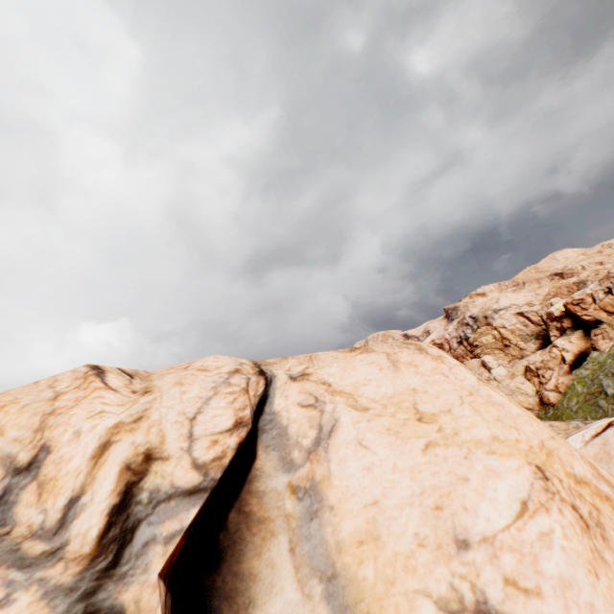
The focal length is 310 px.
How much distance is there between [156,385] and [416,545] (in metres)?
5.75

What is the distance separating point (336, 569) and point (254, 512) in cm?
162

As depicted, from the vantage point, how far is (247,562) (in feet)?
16.0

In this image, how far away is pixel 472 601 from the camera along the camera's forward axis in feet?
15.1

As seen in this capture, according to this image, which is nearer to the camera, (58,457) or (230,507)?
(58,457)

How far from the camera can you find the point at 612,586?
4.97 meters

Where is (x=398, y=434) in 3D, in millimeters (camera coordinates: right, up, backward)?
(2110, -2928, -7070)

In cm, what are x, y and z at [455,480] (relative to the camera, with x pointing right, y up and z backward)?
(299, -349, -619)

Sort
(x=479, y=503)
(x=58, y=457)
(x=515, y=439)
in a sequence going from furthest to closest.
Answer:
1. (x=515, y=439)
2. (x=479, y=503)
3. (x=58, y=457)

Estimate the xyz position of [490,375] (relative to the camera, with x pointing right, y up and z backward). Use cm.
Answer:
(2678, -1000, -4475)

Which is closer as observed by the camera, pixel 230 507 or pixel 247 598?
pixel 247 598

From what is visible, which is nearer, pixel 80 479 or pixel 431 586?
pixel 80 479

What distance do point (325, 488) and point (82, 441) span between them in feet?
13.9

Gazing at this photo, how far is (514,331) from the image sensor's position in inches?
1882

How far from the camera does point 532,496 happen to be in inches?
236

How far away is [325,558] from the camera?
500 cm

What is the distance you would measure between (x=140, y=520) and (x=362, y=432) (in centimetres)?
459

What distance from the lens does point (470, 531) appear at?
17.7 ft

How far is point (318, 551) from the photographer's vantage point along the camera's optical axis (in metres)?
5.09

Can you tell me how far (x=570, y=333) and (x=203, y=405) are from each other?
4706 centimetres

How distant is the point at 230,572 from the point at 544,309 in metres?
53.6

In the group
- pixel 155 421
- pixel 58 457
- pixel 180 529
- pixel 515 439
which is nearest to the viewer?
pixel 180 529

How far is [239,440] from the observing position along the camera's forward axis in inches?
223
